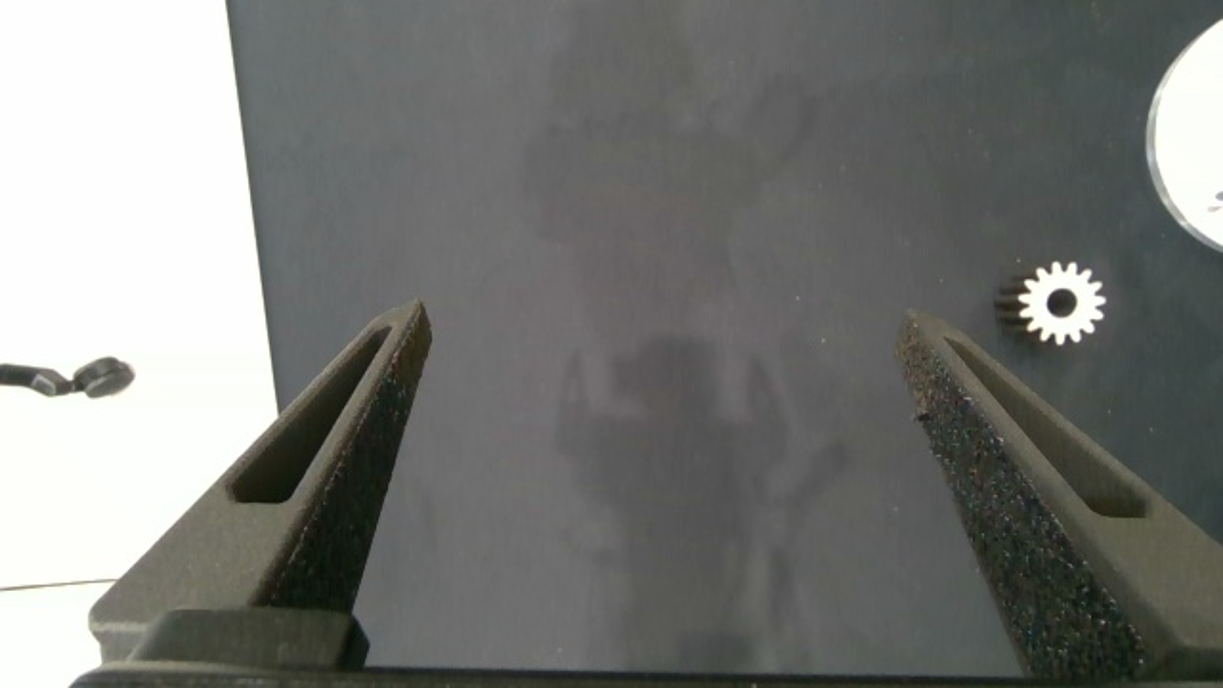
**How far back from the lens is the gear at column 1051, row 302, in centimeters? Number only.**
32.6

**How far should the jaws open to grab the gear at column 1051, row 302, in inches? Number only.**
1.7

